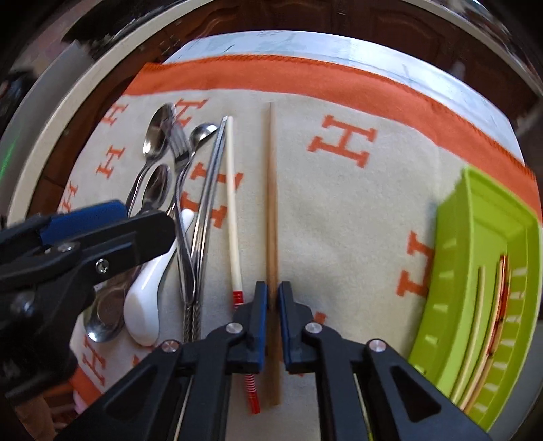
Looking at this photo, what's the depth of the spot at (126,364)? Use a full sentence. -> By my estimate, the spot at (126,364) is 0.127 metres from the camera.
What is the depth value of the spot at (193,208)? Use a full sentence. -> The range from the camera to the spot at (193,208) is 0.151 metres.
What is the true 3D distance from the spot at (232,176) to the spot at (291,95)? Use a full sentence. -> The real-world distance between the spot at (232,176) and the spot at (291,95) is approximately 0.103 metres.
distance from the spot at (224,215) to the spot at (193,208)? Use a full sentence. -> The spot at (224,215) and the spot at (193,208) are 0.028 metres apart.
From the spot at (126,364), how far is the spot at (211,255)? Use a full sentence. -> Between the spot at (126,364) and the spot at (211,255), the distance is 0.142 metres.
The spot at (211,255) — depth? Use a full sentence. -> The range from the camera to the spot at (211,255) is 0.139 metres.
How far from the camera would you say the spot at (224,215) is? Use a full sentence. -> The picture puts the spot at (224,215) at a depth of 0.146 metres.
